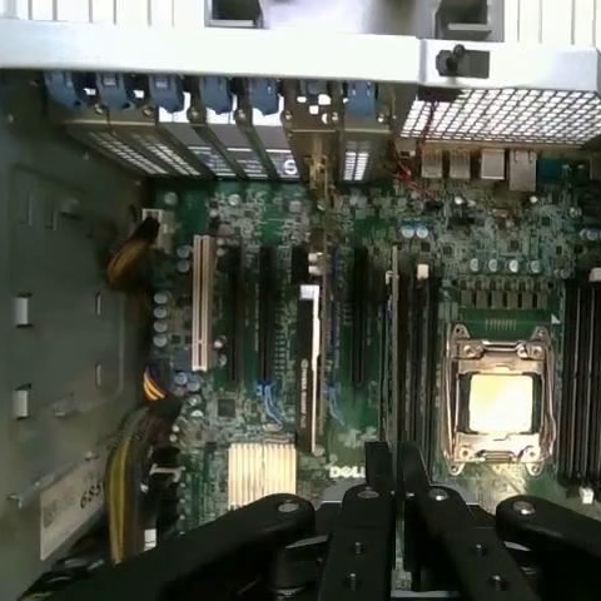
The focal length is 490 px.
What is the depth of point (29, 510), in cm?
20.8
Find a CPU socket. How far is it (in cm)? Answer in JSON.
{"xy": [498, 382], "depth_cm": 32.8}
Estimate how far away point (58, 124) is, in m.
0.218
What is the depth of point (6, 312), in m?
0.191
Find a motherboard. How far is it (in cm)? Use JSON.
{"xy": [440, 313], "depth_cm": 33.0}
